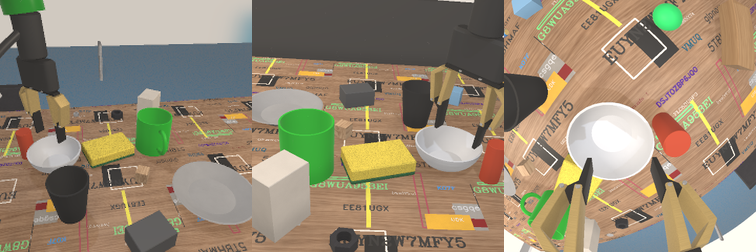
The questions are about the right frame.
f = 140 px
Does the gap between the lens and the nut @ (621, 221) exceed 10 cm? Yep.
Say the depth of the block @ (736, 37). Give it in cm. Depth: 13.0 cm.
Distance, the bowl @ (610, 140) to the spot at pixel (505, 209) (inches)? approx 22.6 in
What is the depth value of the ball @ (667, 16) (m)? Its depth is about 0.125 m.
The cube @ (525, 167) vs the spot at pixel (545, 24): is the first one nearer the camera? Nope.
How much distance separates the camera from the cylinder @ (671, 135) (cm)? Roughly 14.3 cm.
